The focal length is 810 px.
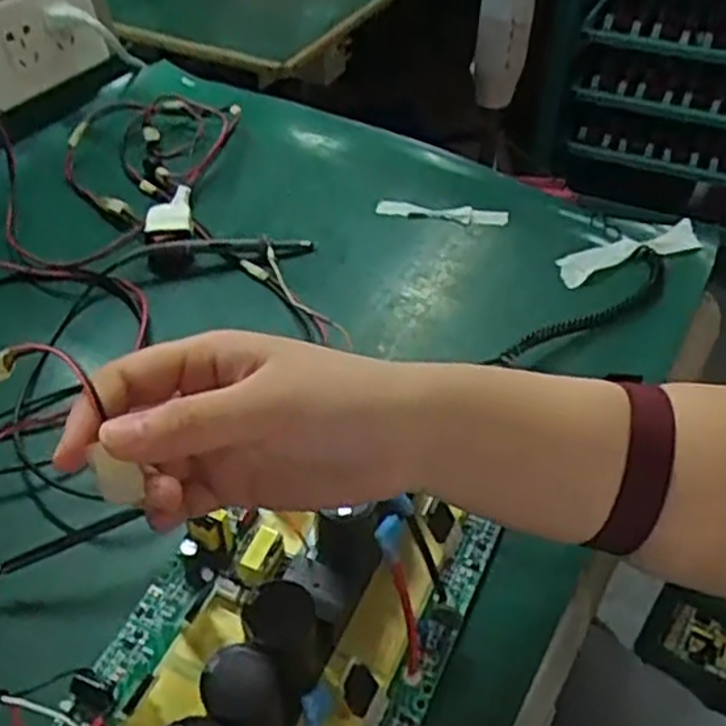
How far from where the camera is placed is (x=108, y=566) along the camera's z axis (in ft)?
1.282

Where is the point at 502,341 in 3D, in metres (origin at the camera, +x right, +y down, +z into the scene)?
(0.087, -0.013, 0.507)

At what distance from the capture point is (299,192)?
0.599 meters

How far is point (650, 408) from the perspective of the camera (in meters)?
0.336

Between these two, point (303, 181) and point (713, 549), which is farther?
point (303, 181)

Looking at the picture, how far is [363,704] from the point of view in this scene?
34.0 centimetres

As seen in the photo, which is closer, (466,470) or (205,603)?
(466,470)

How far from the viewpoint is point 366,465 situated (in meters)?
0.305

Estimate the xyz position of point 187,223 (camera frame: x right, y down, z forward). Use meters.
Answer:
(-0.117, -0.092, 0.528)

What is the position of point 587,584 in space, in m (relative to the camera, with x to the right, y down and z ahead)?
(0.111, 0.110, 0.411)

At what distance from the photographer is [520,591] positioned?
0.404 meters

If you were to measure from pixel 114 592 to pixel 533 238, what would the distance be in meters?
0.356

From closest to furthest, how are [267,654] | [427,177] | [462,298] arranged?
[267,654], [462,298], [427,177]

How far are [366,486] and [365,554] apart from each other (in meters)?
0.079

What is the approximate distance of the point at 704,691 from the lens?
893mm

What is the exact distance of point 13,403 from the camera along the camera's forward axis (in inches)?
17.46

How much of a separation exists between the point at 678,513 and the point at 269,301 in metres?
0.286

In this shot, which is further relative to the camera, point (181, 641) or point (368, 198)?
point (368, 198)

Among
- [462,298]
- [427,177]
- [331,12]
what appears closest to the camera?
[462,298]

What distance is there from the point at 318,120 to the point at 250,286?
0.191 meters

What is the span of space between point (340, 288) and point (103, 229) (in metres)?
0.185

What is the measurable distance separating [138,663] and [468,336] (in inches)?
10.58

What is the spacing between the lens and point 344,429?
0.290m
